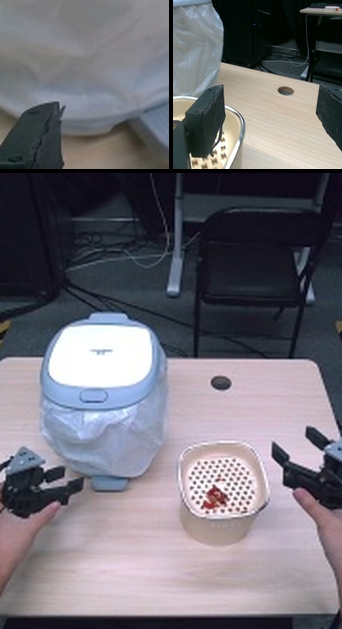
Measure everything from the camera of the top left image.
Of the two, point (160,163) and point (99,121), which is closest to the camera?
point (99,121)
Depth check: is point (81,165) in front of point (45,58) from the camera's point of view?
nope
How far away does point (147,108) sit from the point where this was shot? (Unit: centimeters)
about 14.9 cm
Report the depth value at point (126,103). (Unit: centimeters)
about 13.9 cm
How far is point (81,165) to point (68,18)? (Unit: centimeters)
about 8.9 cm
